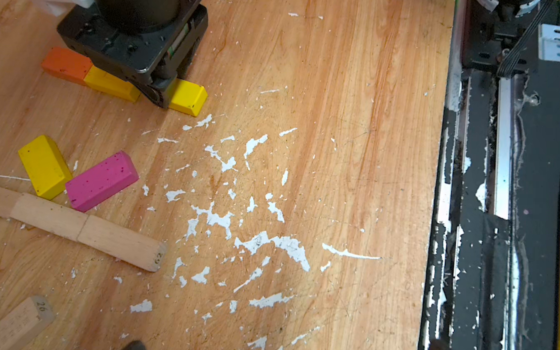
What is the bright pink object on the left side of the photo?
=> It is a small rectangular block with a few dark dots on it.
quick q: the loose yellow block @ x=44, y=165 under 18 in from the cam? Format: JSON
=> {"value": true}
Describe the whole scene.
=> Several colored and plain wooden blocks lie on the left side of a wood-grain tabletop, with a black mechanical part above some of them. The middle of the table has irregular white patches that look like worn or peeling surface. Along the right side is a dark, scuffed strip with metal rails and some black hardware.
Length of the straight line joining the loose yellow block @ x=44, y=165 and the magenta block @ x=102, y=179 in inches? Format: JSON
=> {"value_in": 2.6}
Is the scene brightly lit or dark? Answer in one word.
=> Bright
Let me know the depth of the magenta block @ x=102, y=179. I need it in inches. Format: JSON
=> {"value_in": 10.6}
